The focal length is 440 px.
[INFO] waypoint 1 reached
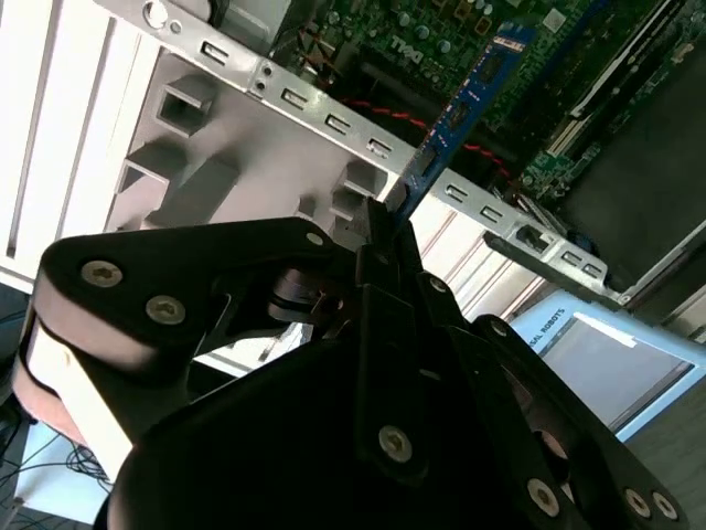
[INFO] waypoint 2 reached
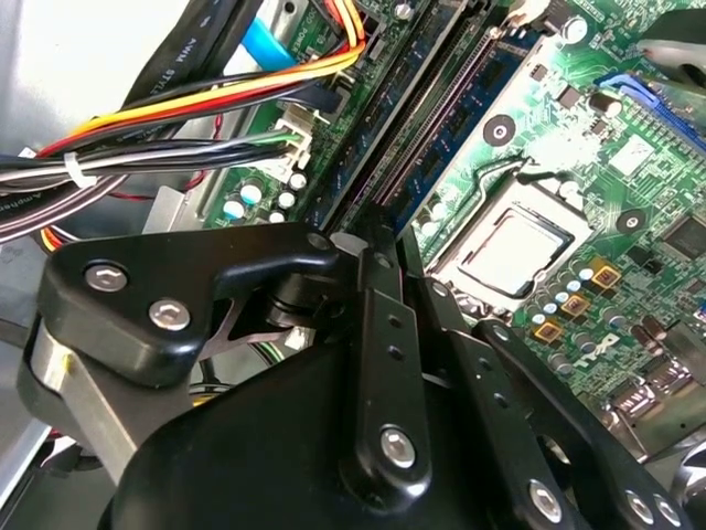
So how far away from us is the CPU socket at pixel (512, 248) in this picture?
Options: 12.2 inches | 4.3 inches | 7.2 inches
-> 7.2 inches
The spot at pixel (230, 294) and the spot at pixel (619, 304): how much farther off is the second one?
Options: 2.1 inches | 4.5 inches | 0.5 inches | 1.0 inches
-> 4.5 inches
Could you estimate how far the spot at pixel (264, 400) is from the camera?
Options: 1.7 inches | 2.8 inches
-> 2.8 inches
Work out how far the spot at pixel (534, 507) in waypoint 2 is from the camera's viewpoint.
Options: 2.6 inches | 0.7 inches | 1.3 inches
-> 2.6 inches
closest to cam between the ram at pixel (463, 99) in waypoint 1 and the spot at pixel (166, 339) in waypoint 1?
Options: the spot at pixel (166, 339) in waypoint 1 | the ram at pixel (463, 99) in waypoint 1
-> the spot at pixel (166, 339) in waypoint 1
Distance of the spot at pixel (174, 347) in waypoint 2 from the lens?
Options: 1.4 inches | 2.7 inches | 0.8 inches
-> 2.7 inches
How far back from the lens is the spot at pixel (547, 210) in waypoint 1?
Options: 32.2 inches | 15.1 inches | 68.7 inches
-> 15.1 inches
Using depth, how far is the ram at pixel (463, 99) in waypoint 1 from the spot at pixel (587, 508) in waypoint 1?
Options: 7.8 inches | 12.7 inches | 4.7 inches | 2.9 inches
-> 4.7 inches
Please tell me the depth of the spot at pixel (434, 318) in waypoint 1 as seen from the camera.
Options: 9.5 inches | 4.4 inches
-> 4.4 inches
